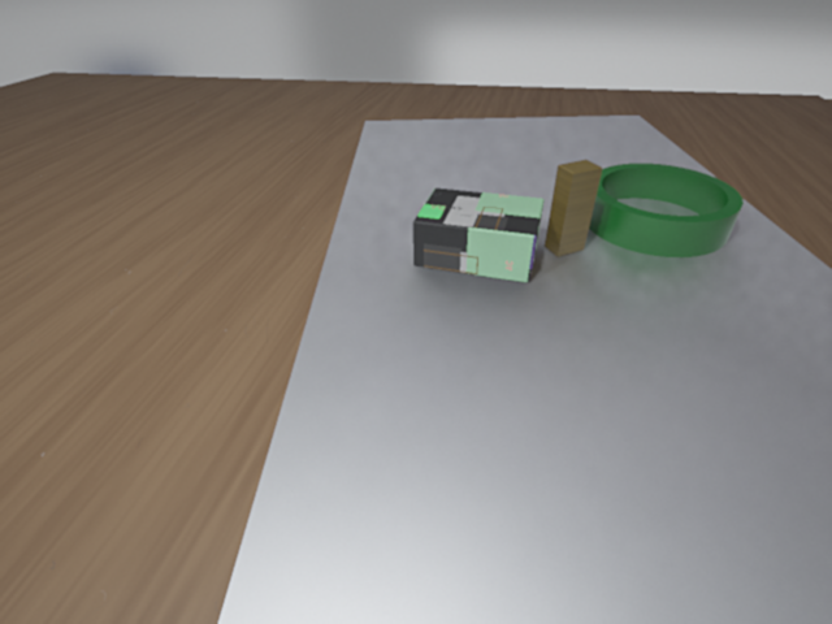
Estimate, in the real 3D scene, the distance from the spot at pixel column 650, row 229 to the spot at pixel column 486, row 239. 104 millimetres
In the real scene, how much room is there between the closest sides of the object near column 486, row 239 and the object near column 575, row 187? 4 millimetres
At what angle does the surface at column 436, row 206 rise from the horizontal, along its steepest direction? 0 deg
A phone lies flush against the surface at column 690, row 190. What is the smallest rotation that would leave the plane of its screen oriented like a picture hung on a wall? 0 deg
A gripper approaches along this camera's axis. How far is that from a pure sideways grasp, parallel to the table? 38 deg
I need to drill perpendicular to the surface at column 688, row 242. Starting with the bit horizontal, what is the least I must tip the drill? 0 deg
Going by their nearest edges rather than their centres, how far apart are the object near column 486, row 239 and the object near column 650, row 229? 41 millimetres
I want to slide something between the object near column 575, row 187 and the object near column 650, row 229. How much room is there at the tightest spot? 20 millimetres
